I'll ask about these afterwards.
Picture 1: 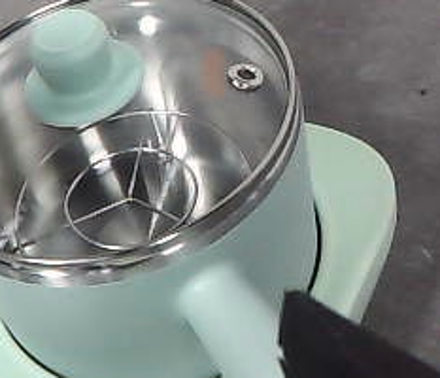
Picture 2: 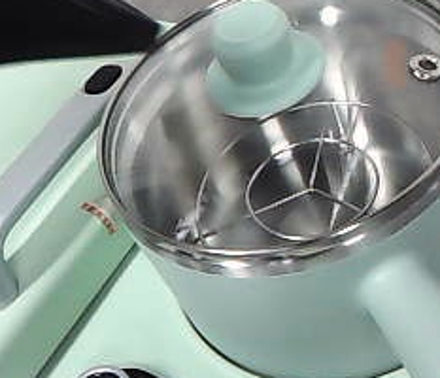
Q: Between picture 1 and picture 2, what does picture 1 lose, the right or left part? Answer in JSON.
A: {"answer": "left"}
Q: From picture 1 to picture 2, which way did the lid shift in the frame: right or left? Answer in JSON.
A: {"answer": "right"}
